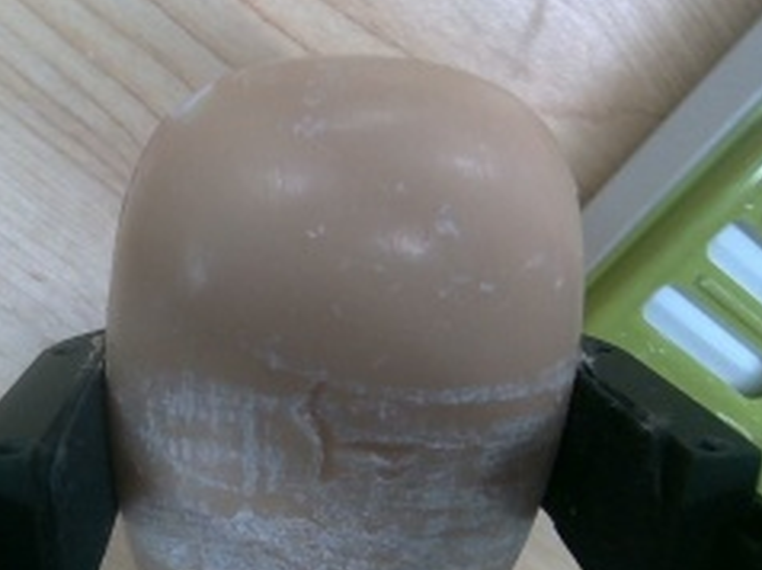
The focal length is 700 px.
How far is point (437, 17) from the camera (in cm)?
13.3
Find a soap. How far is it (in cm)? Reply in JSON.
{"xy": [340, 337], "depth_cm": 7.1}
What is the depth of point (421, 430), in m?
0.07
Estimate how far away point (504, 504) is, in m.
0.08
